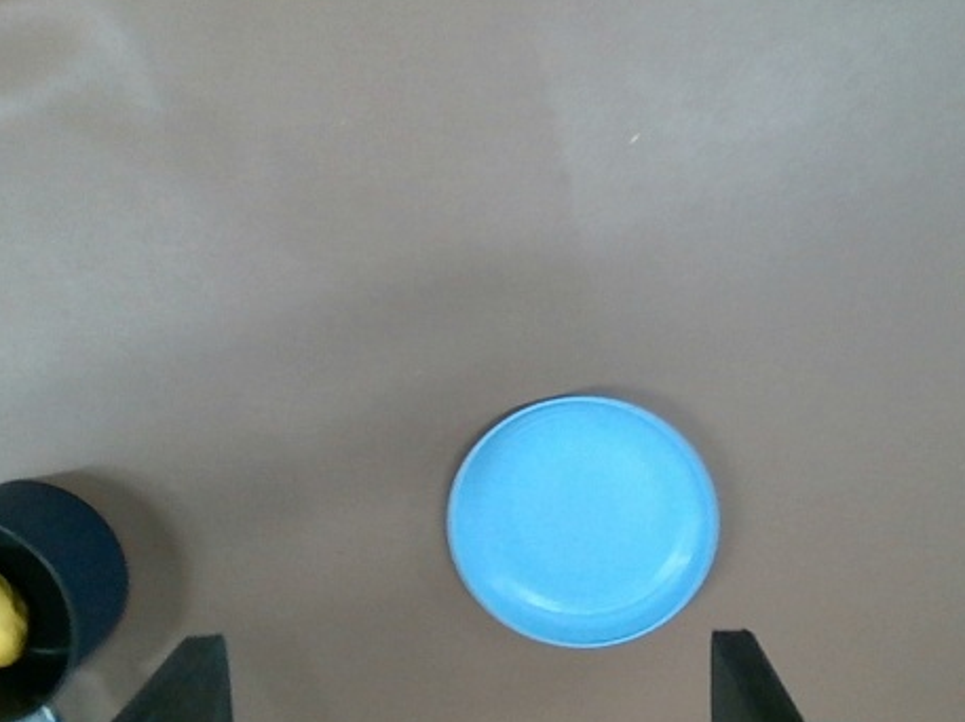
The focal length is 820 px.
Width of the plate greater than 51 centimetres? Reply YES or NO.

NO

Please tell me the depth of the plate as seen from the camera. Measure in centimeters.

63.1

